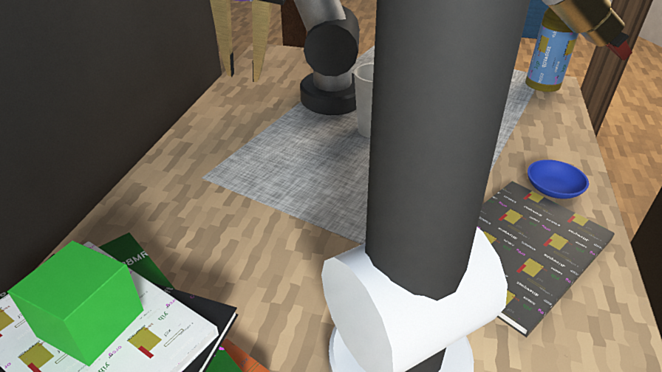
Of the book located at (x=537, y=251) and the bowl located at (x=557, y=178), the shallower in depth is the book.
The cube located at (x=78, y=301) is at a depth of 34 cm.
Between point (x=357, y=235) and point (x=325, y=38), the one lying at greater depth is point (x=325, y=38).
The Euclidean distance from the cube located at (x=78, y=301) to the book located at (x=537, y=251) measures 48 cm.
